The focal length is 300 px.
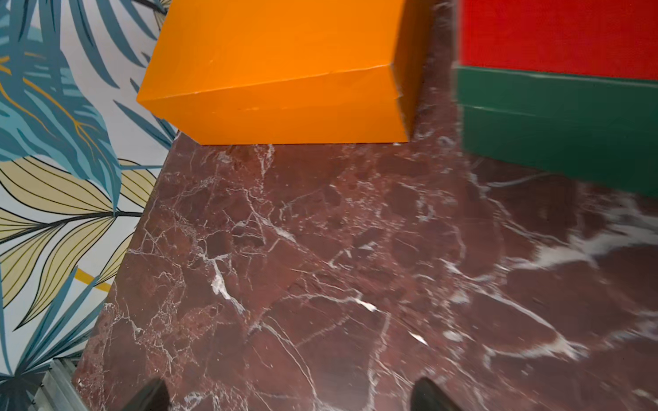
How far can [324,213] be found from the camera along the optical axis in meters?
0.36

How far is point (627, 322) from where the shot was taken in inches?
9.50

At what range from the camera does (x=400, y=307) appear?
29.5cm

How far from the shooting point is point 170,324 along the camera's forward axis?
390mm

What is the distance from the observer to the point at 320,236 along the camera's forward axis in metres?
0.35

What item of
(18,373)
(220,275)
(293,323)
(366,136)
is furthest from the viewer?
(18,373)

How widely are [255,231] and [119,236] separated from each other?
1.100 ft

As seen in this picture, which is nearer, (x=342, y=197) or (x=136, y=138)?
(x=342, y=197)

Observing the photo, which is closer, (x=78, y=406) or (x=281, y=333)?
(x=281, y=333)

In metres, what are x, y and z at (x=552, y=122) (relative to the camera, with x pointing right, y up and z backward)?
(0.150, 0.052, -0.231)

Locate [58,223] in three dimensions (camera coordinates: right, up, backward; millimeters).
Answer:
(-443, -26, -432)

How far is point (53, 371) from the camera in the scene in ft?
1.48

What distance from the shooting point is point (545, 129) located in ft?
0.79

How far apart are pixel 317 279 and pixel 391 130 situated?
0.550 feet

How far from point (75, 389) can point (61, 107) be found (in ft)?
1.38

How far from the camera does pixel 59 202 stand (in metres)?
0.43

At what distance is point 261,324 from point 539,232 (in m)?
0.28

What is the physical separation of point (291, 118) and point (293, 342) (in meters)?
0.23

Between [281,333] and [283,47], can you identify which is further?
[281,333]

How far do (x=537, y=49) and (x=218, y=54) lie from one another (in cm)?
29.1

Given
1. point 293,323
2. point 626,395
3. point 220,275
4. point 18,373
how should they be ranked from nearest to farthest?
1. point 626,395
2. point 293,323
3. point 220,275
4. point 18,373

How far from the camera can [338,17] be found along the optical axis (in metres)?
0.28

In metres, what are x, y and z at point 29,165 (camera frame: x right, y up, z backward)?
(-0.443, 0.057, -0.387)
